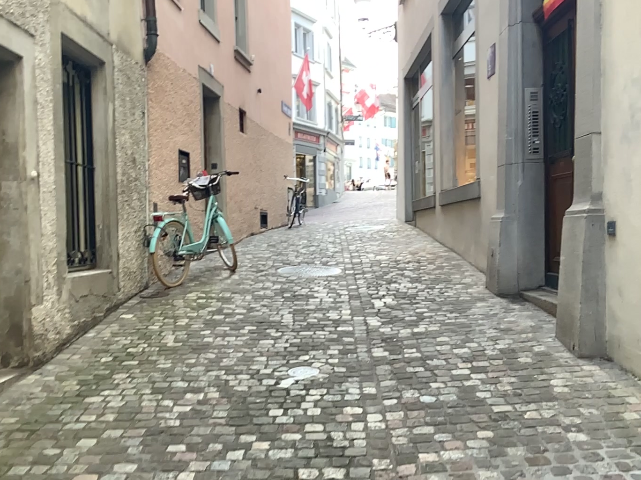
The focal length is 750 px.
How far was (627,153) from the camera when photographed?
4075 millimetres

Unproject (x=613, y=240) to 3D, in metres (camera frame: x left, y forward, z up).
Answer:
(-1.69, 4.30, 0.00)

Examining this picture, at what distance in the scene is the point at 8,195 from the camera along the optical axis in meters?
4.55

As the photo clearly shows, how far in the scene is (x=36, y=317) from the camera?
4651 millimetres

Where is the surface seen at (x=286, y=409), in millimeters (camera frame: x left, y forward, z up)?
(173, 3785, -859)

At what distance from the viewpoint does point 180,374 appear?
4.43 meters

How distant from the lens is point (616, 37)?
4250mm

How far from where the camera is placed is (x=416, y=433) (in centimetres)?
340

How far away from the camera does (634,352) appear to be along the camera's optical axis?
4004 millimetres

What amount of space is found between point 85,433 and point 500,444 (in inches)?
74.4

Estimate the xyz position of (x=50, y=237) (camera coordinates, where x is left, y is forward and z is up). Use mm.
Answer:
(1738, 4851, 17)

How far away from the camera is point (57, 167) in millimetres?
5024

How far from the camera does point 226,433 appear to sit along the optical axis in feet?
11.4
